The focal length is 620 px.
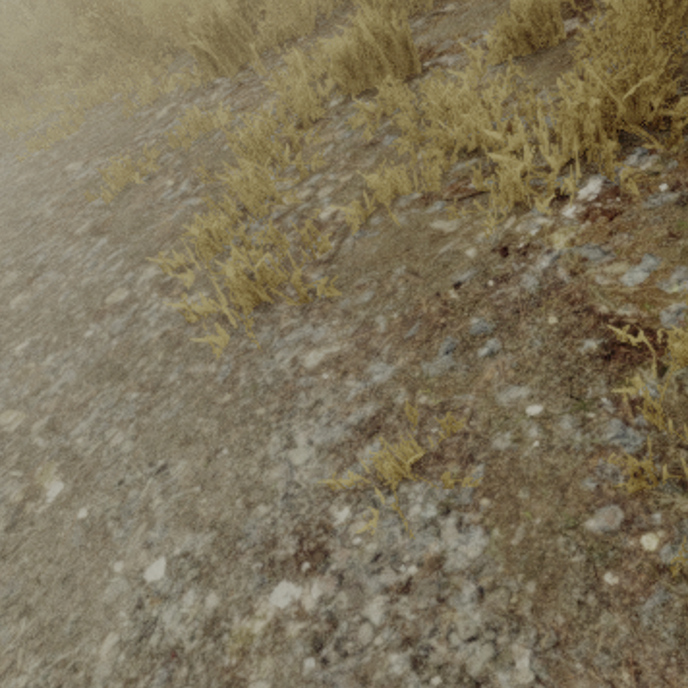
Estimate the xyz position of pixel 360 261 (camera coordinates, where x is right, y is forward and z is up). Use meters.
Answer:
(0.08, 2.45, 0.30)

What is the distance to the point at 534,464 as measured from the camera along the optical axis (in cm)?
140

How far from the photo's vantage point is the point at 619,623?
3.45 ft

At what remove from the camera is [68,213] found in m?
4.64

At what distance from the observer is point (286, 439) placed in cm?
192

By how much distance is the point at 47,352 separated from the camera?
3209 millimetres

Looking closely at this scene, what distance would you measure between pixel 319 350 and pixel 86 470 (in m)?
0.95

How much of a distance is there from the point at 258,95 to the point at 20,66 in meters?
6.75

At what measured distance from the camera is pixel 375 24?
3.43 meters

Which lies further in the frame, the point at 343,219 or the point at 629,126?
the point at 343,219

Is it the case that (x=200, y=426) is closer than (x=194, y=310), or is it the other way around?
(x=200, y=426)

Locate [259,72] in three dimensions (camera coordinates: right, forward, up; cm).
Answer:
(-53, 480, 184)

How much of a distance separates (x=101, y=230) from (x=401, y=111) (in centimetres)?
194

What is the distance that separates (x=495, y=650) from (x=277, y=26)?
16.6ft

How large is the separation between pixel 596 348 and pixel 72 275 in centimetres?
308

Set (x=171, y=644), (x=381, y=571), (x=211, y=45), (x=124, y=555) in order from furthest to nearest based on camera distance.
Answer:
(x=211, y=45)
(x=124, y=555)
(x=171, y=644)
(x=381, y=571)

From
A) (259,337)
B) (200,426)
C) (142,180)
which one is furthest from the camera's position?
(142,180)

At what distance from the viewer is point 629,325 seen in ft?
4.86

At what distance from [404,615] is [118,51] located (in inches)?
265

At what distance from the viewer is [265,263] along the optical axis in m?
2.62

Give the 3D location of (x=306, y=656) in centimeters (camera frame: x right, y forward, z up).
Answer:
(-9, 135, -71)

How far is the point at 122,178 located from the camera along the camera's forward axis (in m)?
4.46

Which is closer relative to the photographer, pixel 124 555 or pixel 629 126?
pixel 124 555
